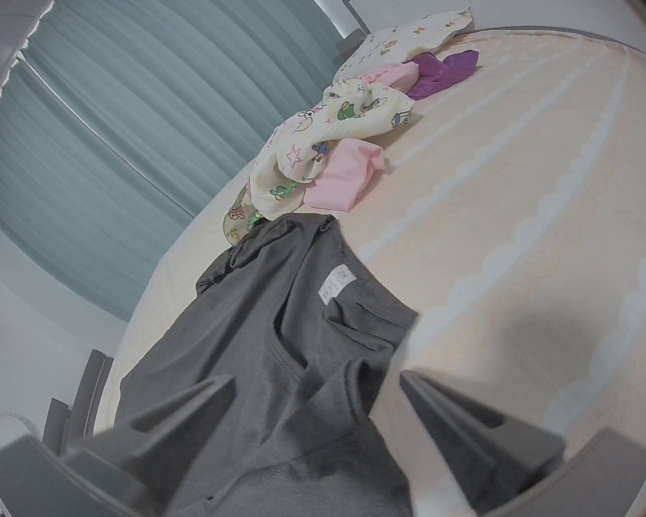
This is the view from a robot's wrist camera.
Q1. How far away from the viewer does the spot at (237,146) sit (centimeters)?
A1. 130.7

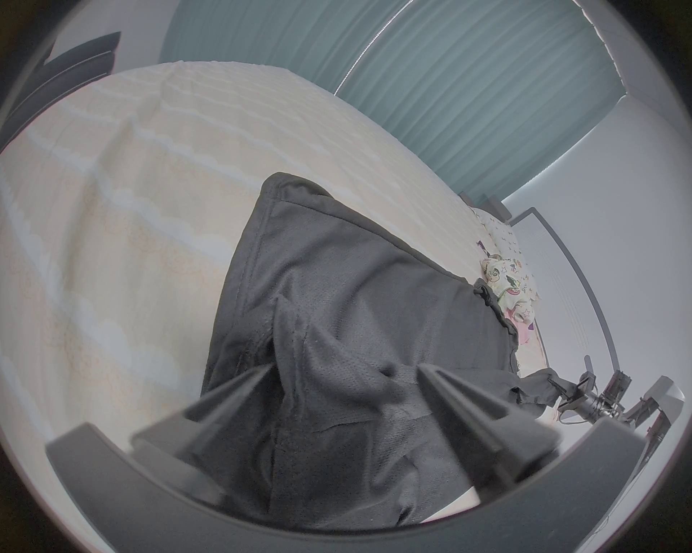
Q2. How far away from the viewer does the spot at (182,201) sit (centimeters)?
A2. 10.3

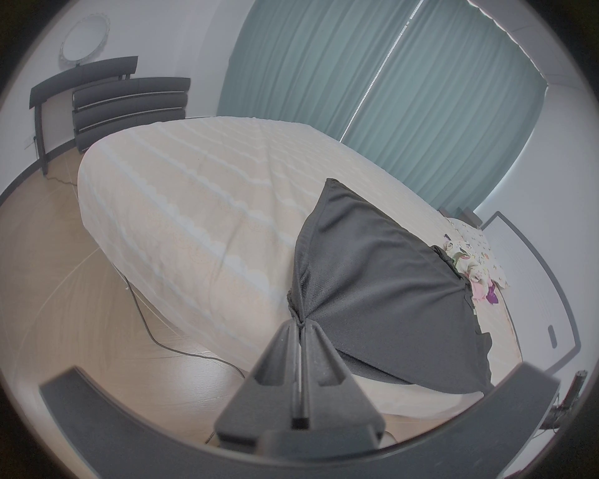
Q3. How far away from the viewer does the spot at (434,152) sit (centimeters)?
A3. 116.7

